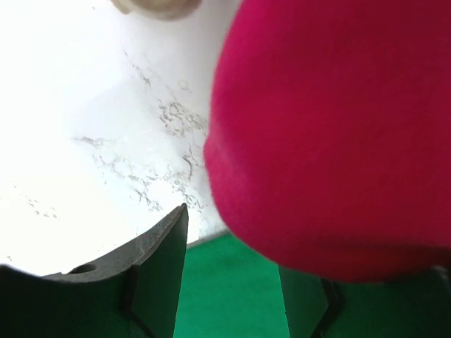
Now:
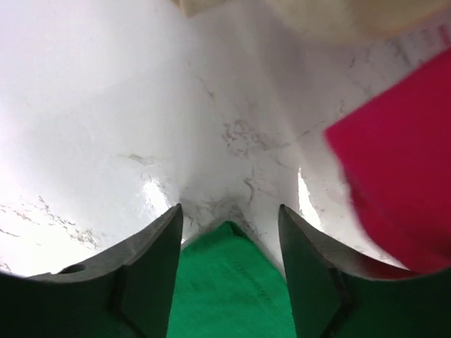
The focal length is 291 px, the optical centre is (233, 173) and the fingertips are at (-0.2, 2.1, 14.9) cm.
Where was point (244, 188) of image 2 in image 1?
[183, 164]
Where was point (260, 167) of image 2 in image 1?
[196, 145]
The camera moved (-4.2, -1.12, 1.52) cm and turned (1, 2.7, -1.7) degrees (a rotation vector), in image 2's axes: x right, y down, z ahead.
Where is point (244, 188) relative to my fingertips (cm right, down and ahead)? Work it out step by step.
Same point in image 1: (183, 164)
Lens distortion: small
Corrected for the turn = (183, 164) rotated by (-1, -2.7, 1.7) degrees = (169, 167)
Parallax in x = 169 - 244 = -75 px
Pixels from centre = 169 - 233 = -64 px
Depth = (focal length * move right - pixels from centre * move ahead) / parallax = (291 * (-4.2) - (-64) * 1.52) / (-75) = (-1222.2 - (-97.28)) / (-75) = -1124.92 / (-75) = 15.0 cm
Right of the camera = (x - centre x) * depth / focal length = (244 - 233) * 15.0 / 291 = 0.6 cm
Down from the camera = (y - centre y) * depth / focal length = (188 - 173) * 15.0 / 291 = 0.8 cm
Offset = (right, down, depth) - fingertips = (0.6, 0.8, 15.0) - (-0.2, 2.1, 14.9) = (0.8, -1.3, 0.1) cm
Between the fingers? maybe
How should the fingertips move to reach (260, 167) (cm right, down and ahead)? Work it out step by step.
Same point in image 1: (196, 145)
Lens distortion: small
Corrected for the turn = (196, 145) rotated by (-1, -2.7, 1.7) degrees = (183, 149)
Parallax in x = 183 - 260 = -77 px
Pixels from centre = 183 - 233 = -50 px
Depth = (focal length * move right - pixels from centre * move ahead) / parallax = (291 * (-4.2) - (-50) * 1.52) / (-77) = (-1222.2 - (-76)) / (-77) = -1146.2 / (-77) = 14.9 cm
Right of the camera = (x - centre x) * depth / focal length = (260 - 233) * 14.9 / 291 = 1.4 cm
Down from the camera = (y - centre y) * depth / focal length = (167 - 173) * 14.9 / 291 = -0.3 cm
Offset = (right, down, depth) - fingertips = (1.4, -0.3, 14.9) - (-0.2, 2.1, 14.9) = (1.6, -2.4, 0.0) cm
Between the fingers? no
